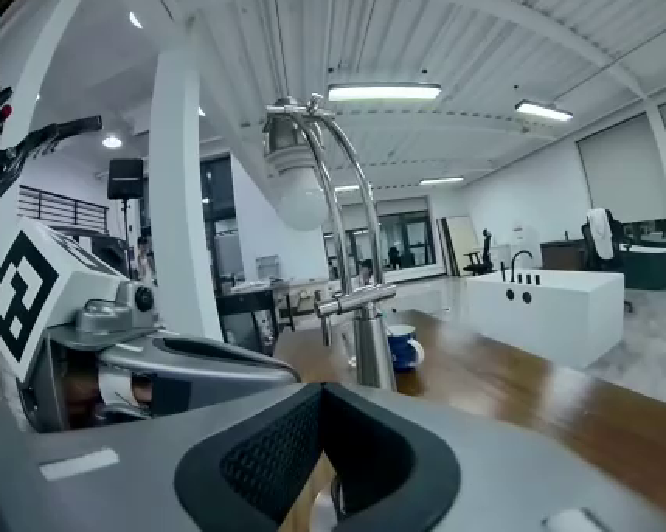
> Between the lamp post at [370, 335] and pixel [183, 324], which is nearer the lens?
The lamp post at [370, 335].
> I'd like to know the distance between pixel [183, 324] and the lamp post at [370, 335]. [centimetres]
124.5 centimetres.
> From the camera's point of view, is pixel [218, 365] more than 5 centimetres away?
Yes.
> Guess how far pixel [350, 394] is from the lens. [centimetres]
9.1 centimetres.
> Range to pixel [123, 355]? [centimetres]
8.3 centimetres.
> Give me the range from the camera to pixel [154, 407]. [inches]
3.3 inches.
